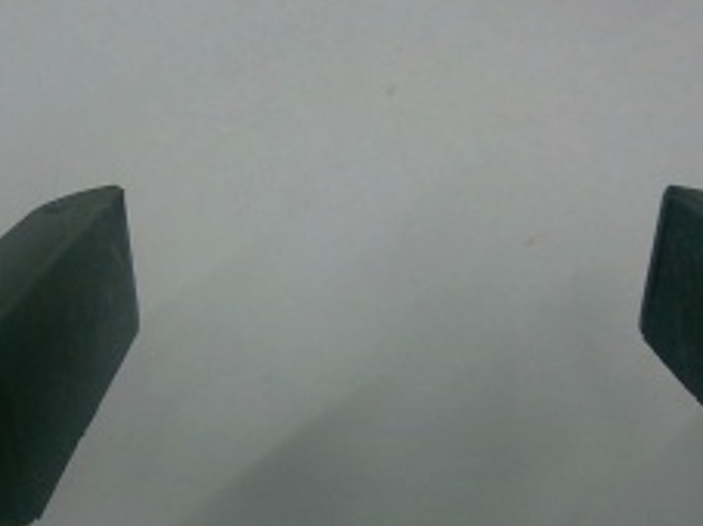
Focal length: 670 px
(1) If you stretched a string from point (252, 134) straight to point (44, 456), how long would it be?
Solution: about 11.2cm
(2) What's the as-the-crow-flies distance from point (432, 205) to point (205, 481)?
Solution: about 7.6cm
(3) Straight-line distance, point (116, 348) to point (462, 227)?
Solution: about 8.1cm
